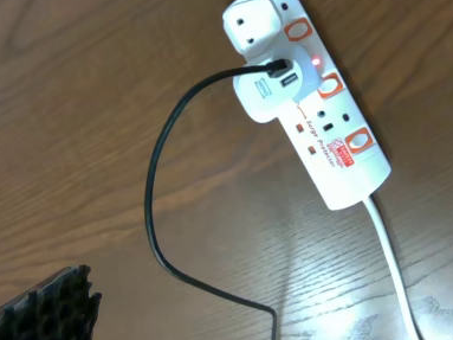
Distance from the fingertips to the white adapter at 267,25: eleven inches.
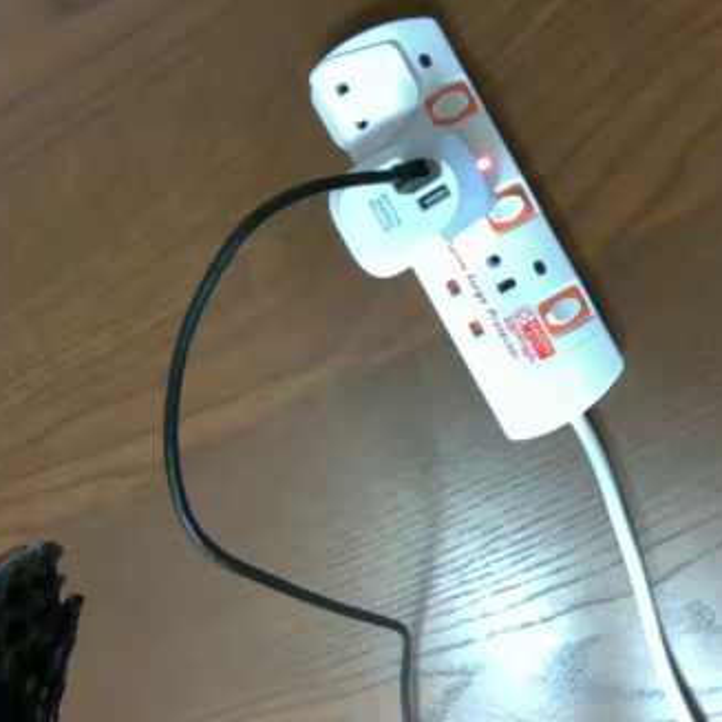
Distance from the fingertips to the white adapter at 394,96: eleven inches.
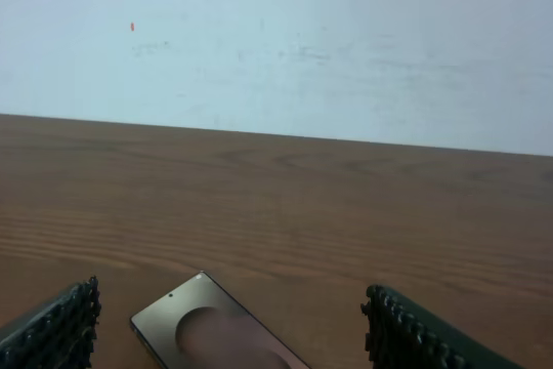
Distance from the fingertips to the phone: seven inches.
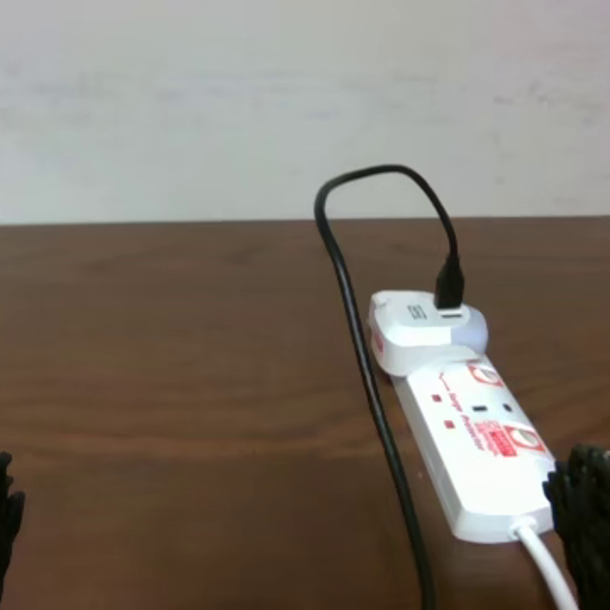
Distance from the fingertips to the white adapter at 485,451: nine inches.
